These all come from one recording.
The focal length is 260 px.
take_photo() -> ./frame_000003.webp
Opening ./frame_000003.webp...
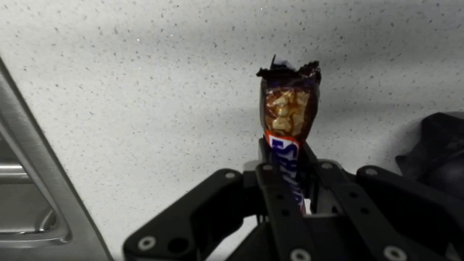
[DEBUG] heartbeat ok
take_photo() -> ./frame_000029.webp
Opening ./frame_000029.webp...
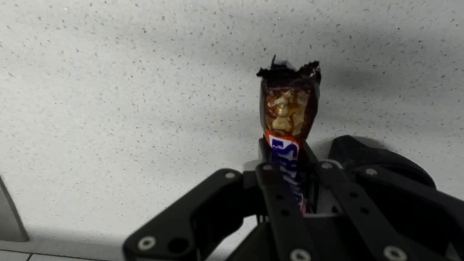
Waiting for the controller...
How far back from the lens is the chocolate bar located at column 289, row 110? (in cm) 14.1
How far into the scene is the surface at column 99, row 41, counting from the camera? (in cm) 23.0
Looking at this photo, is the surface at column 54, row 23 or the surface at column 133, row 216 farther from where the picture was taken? surface at column 133, row 216
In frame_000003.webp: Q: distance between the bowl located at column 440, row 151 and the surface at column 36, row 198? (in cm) 46.8
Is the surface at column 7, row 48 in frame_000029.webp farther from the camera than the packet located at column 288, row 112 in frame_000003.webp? Yes
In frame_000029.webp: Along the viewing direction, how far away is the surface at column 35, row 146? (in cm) 30.5
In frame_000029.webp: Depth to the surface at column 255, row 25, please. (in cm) 21.9
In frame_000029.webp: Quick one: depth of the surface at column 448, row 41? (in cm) 22.2
